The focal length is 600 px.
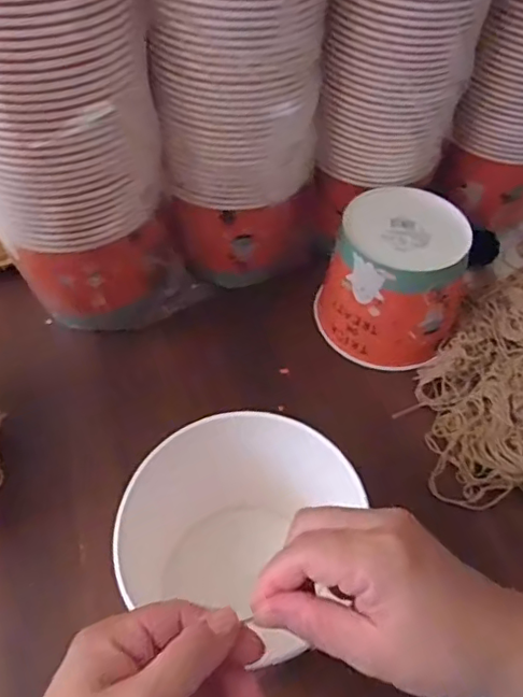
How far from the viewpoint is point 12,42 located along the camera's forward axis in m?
0.41

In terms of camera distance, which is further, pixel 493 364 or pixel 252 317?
pixel 252 317

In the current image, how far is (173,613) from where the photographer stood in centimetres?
29.9

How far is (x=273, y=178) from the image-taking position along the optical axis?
0.56m

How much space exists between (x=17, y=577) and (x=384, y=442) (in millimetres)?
340

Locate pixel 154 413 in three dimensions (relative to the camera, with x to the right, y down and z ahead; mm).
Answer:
(-105, 63, 619)

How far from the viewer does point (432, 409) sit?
2.019 ft

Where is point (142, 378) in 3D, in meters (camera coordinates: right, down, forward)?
(-0.122, 0.029, 0.644)

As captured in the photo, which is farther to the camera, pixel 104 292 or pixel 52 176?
pixel 104 292

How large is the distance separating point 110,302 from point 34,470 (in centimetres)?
17.7

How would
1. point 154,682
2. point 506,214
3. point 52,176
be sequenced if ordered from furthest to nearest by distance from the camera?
1. point 506,214
2. point 52,176
3. point 154,682

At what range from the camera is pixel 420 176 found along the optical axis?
2.104 ft

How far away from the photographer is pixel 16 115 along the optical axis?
1.508ft

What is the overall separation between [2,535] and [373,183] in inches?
19.18

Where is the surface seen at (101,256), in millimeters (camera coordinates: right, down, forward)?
(-155, -92, 598)

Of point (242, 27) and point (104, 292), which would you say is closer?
point (242, 27)

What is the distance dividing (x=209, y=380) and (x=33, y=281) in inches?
7.76

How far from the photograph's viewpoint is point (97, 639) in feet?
0.91

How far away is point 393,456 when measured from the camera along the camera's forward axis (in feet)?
1.94

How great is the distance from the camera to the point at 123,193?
1.791ft

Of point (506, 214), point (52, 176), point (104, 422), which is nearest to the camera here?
point (52, 176)

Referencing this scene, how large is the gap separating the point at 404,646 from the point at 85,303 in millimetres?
470

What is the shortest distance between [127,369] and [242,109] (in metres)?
0.30
